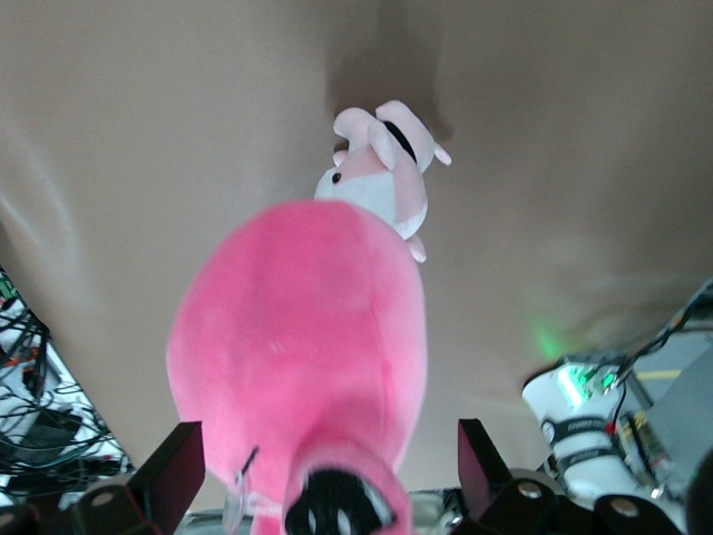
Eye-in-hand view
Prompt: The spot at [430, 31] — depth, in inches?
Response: 17.9 in

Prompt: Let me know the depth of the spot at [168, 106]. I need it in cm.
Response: 47.9 cm

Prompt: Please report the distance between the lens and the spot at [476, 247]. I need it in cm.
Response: 67.9 cm

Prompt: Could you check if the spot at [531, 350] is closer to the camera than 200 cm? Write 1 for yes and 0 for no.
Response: 1

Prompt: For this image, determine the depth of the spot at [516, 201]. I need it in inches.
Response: 24.6 in

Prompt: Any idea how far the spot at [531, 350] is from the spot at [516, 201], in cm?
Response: 41.0 cm

